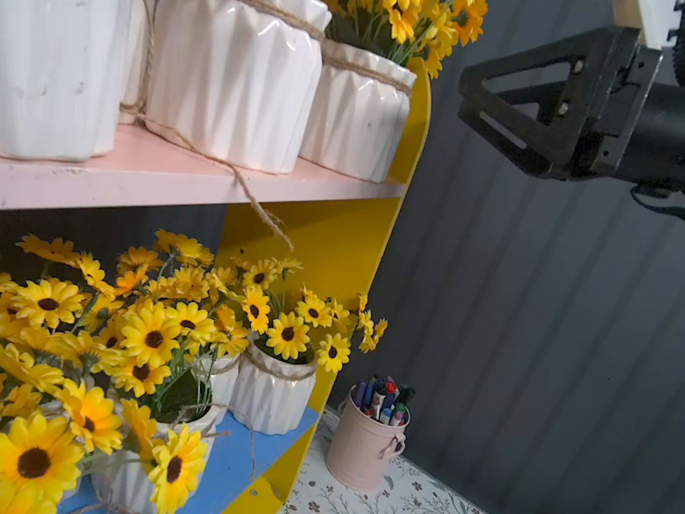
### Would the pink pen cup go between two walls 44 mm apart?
no

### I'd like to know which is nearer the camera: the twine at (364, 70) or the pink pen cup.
twine

